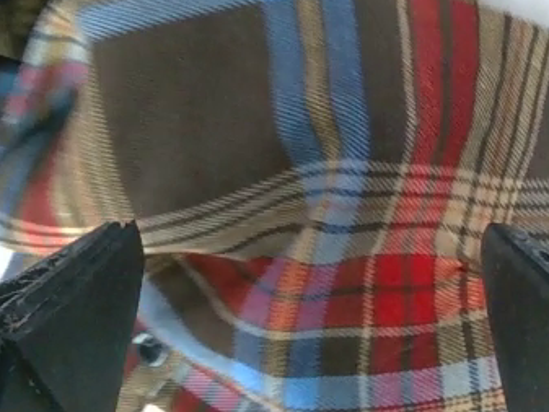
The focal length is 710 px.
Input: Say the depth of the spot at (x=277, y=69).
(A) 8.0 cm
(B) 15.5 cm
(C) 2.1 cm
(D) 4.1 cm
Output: B
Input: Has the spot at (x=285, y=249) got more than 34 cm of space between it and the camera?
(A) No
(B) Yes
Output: A
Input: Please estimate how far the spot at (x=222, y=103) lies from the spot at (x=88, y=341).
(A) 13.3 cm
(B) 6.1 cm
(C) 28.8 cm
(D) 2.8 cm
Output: B
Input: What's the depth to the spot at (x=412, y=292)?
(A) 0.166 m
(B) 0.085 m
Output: A
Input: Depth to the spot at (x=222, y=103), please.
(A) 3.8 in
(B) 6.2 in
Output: B
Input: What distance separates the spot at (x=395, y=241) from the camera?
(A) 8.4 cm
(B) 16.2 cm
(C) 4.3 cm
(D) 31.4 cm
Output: B
